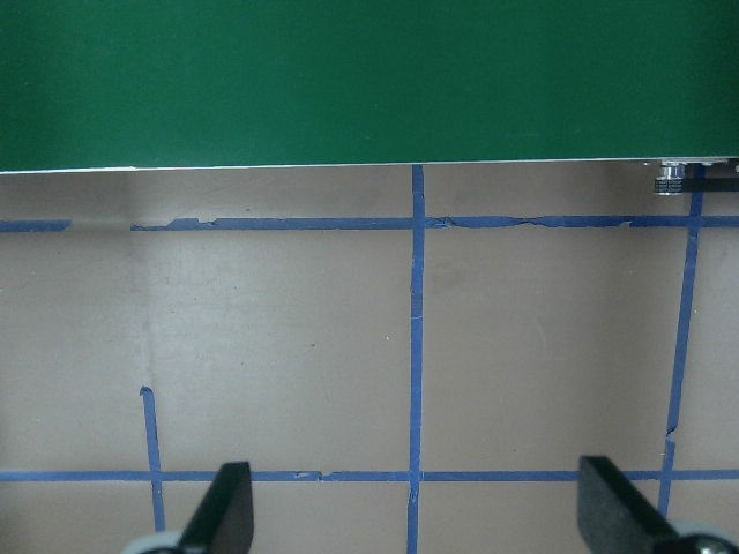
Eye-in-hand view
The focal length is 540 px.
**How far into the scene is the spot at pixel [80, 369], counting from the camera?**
about 495 millimetres

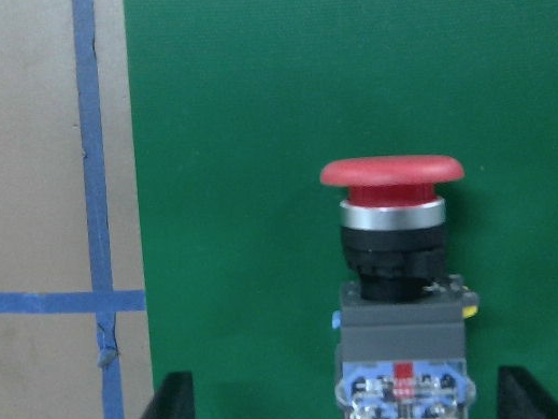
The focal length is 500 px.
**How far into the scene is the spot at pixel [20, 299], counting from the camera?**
about 248 millimetres

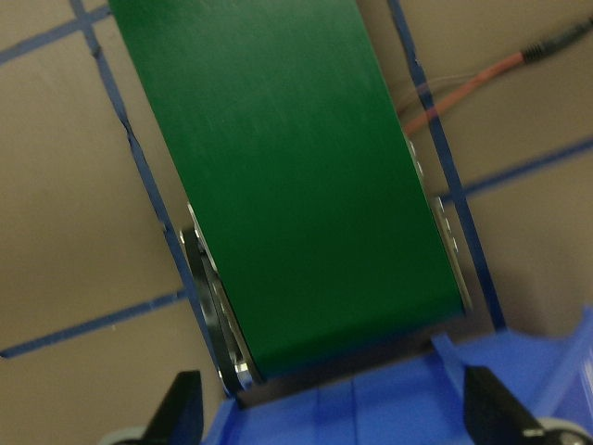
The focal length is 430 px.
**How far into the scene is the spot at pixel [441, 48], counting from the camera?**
about 339 millimetres

